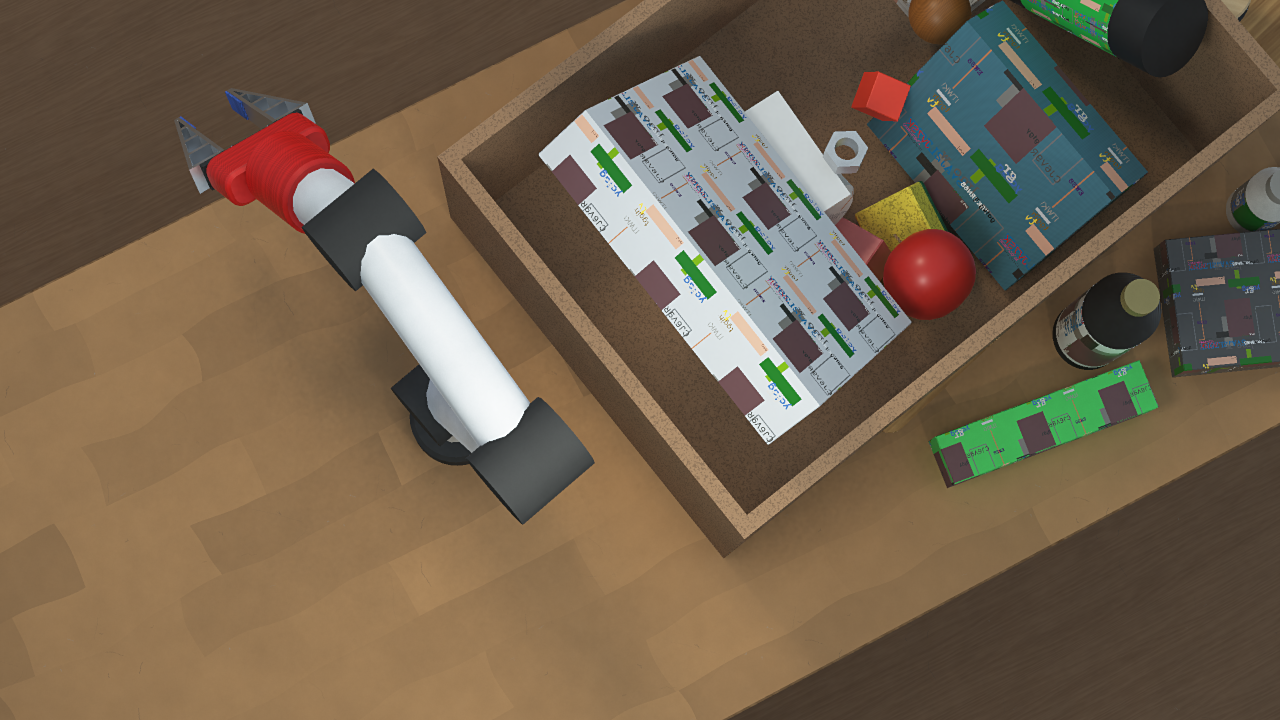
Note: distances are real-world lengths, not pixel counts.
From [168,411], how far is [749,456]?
527mm

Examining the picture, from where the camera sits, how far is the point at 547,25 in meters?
2.647

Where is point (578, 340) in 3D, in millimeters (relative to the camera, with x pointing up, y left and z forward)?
(16, 51, 1777)

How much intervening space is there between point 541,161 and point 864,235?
30.5 centimetres

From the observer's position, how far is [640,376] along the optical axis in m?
1.958

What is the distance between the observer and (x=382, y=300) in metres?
1.574

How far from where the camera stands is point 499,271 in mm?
1932

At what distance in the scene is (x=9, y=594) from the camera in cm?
191.1

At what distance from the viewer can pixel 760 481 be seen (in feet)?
6.388

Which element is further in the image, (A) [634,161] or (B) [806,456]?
(B) [806,456]

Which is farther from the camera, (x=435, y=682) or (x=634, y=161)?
(x=435, y=682)

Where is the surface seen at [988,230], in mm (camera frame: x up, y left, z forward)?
(116, -313, 1934)

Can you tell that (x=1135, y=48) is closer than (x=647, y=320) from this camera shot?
Yes

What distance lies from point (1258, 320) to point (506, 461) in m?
0.794

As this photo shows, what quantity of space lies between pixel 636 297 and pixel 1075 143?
1.370 feet

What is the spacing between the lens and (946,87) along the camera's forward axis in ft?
6.218

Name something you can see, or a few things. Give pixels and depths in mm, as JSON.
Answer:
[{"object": "box", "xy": [726, 243], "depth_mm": 1688}, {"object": "block", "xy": [881, 96], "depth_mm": 1912}]

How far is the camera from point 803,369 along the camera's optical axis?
65.40 inches
